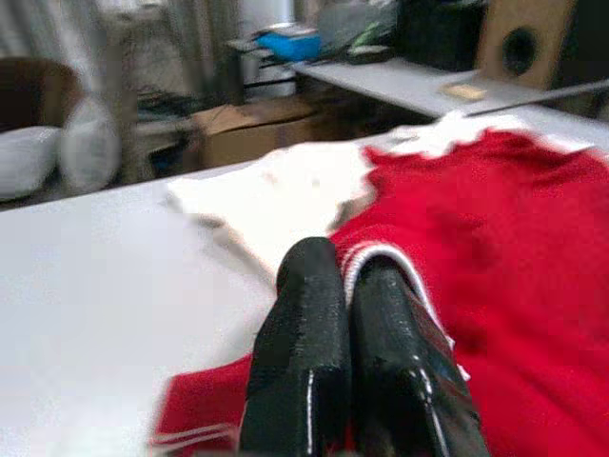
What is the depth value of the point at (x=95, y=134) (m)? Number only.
1.022
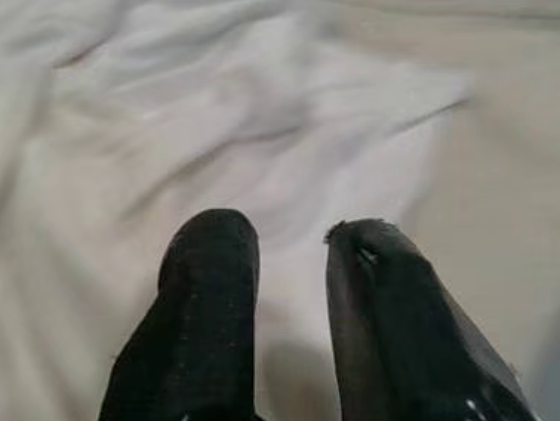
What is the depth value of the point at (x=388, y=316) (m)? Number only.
0.070
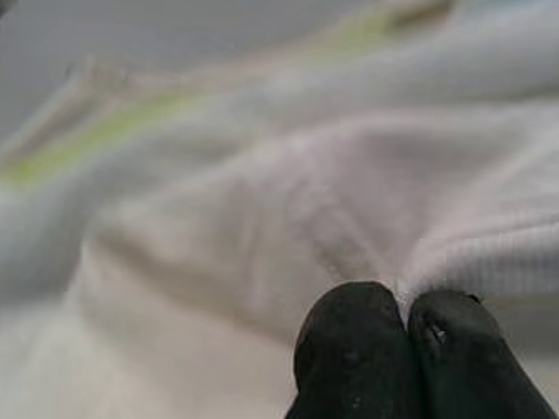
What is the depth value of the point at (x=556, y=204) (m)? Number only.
0.094
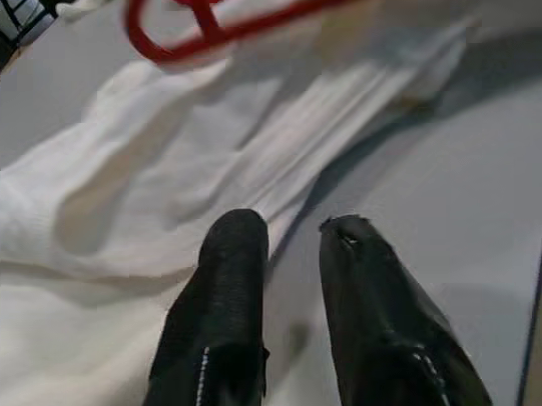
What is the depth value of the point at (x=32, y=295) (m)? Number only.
0.148
